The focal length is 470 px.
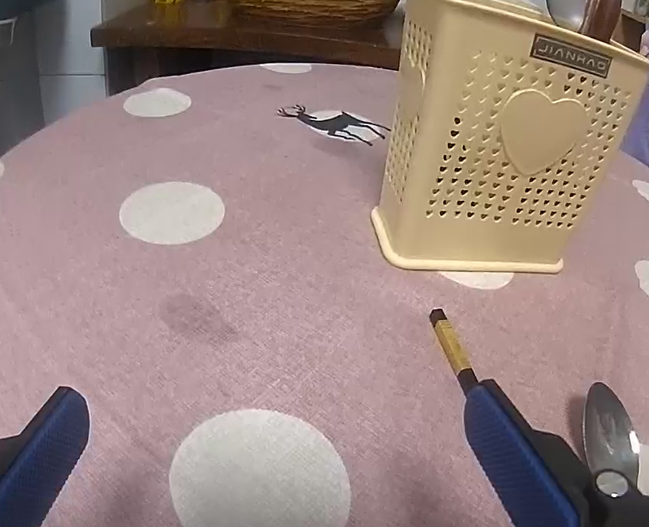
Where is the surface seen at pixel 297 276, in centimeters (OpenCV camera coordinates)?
(-1.5, 0.7, 25.9)

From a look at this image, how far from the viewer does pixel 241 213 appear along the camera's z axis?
0.979 ft

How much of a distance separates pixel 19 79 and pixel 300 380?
908 mm

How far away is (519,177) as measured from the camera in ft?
0.802

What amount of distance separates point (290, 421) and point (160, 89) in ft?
1.325

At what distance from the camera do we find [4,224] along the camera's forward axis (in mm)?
255

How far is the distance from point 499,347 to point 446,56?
0.150 m

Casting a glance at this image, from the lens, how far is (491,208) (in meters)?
0.258

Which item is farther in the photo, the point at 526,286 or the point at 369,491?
the point at 526,286

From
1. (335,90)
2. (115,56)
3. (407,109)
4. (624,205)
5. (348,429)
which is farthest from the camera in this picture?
(115,56)

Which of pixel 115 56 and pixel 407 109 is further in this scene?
pixel 115 56

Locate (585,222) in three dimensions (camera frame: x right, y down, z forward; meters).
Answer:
(0.226, -0.034, 0.359)

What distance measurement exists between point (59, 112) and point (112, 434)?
96.1 centimetres

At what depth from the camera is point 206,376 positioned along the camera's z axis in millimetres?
199

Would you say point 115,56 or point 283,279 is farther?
point 115,56

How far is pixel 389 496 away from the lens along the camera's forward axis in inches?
6.56

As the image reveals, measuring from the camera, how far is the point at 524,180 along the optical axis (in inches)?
9.67

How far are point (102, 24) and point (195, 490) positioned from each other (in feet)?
2.862

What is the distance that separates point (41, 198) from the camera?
28.4cm

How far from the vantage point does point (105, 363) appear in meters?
0.194

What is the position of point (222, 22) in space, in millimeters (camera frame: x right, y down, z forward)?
(-181, -448, 772)

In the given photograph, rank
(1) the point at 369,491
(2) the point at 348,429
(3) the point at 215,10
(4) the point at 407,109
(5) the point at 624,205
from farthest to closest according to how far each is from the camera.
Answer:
(3) the point at 215,10 → (5) the point at 624,205 → (4) the point at 407,109 → (2) the point at 348,429 → (1) the point at 369,491

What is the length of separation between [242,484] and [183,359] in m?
0.067
